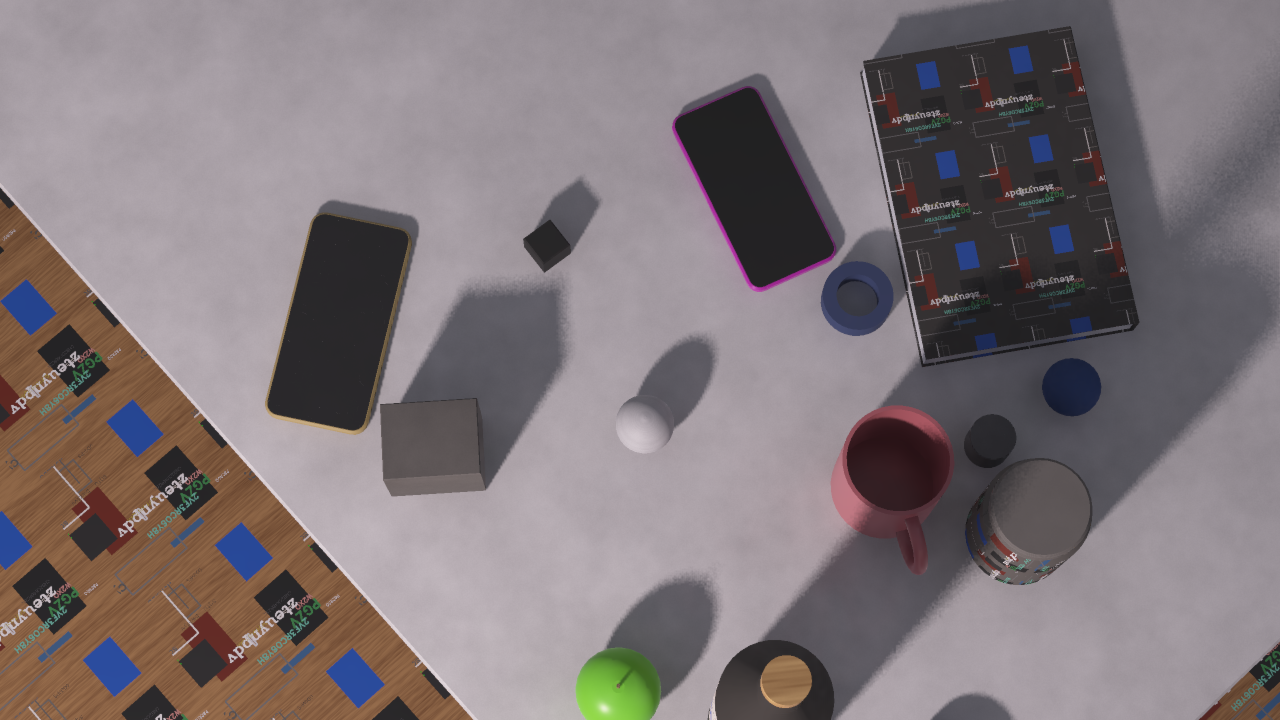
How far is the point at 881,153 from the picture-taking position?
1856 millimetres

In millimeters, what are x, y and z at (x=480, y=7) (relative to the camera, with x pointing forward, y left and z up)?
(1894, 123, 271)

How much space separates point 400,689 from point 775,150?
83.7 cm

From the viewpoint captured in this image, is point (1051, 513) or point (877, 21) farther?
point (877, 21)

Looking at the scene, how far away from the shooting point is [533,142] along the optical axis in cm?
186.9

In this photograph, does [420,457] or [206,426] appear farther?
[206,426]

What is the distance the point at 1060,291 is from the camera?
1819mm

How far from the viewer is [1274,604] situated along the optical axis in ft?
5.878

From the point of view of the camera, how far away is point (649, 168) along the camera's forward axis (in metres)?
1.865

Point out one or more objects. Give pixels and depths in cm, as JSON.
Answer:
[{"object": "cube", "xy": [547, 246], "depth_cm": 182.5}]

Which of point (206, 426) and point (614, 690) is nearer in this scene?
point (614, 690)

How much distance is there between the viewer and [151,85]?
1878mm

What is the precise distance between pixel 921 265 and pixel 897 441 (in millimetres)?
131

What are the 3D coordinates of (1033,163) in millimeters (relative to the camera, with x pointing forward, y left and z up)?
(1841, -294, 147)

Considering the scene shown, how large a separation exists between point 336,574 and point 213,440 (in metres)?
0.188

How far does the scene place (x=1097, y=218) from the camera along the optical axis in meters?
1.832

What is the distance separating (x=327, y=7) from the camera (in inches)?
74.54

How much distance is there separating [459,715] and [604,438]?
0.711 metres
